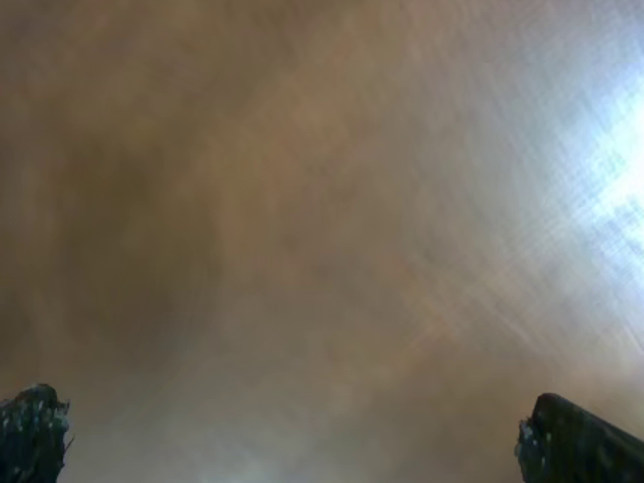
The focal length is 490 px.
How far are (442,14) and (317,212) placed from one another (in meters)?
0.084

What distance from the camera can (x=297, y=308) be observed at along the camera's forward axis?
0.654 feet

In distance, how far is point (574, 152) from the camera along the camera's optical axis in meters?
0.186

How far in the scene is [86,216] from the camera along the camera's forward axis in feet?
0.622

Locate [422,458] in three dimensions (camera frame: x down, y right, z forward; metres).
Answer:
(0.095, 0.044, 0.216)

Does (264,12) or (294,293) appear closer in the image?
(264,12)

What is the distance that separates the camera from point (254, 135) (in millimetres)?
183

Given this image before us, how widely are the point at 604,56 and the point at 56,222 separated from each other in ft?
0.711

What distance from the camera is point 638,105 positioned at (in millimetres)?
182

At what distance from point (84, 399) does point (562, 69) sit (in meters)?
0.234

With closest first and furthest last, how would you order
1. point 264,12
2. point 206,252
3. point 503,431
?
point 264,12 < point 206,252 < point 503,431

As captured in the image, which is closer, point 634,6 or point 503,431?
point 634,6

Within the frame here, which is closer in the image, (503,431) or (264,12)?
(264,12)

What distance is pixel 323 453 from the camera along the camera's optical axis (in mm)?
215

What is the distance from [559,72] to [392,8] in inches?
2.56

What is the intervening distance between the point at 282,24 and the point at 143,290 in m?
0.117

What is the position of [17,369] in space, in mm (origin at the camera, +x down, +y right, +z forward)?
(56, -133, 205)

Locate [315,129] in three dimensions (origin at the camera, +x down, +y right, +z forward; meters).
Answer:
(-0.042, -0.002, 0.183)

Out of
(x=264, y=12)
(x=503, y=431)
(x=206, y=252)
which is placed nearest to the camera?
(x=264, y=12)

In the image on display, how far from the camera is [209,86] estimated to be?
0.179 m

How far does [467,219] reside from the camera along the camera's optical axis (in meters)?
0.191

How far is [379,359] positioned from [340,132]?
0.094 metres

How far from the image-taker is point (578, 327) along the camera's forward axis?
0.664 feet
